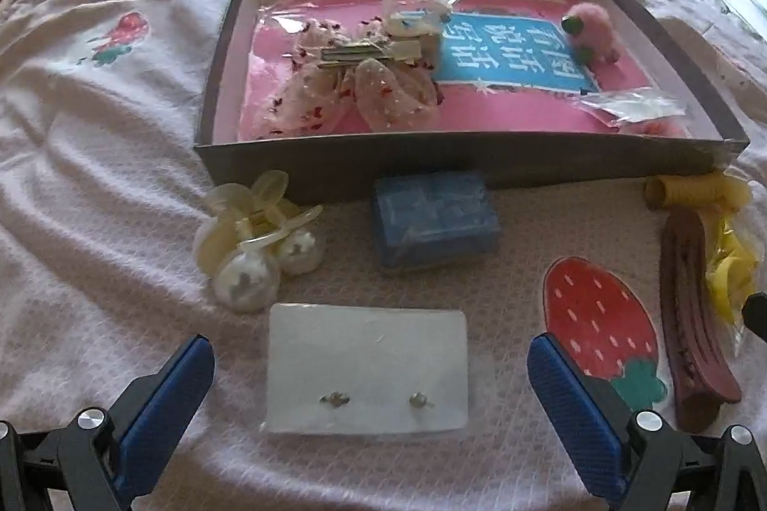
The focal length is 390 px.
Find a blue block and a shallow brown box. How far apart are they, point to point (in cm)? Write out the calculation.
Blue block: pixel (430, 220), depth ~ 12.7 cm
Shallow brown box: pixel (332, 166), depth ~ 13.4 cm
Gap across the image ~ 3.8 cm
Depth gap = 13.4 - 12.7 = 0.7 cm
Straight-line distance = sqrt(gap across the image**2 + depth gap**2) = sqrt(3.8**2 + 0.7**2) = 3.9 cm
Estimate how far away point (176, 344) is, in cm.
11.5
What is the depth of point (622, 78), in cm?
21.2
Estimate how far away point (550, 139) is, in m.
0.131
